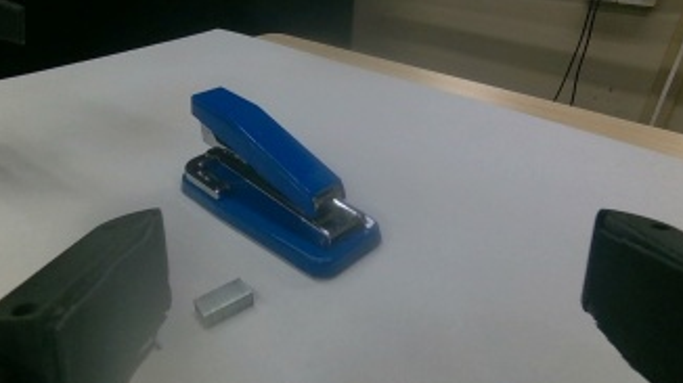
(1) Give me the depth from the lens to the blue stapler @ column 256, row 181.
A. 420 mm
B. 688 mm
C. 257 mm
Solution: C. 257 mm
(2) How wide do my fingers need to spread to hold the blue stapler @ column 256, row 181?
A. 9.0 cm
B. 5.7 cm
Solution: B. 5.7 cm
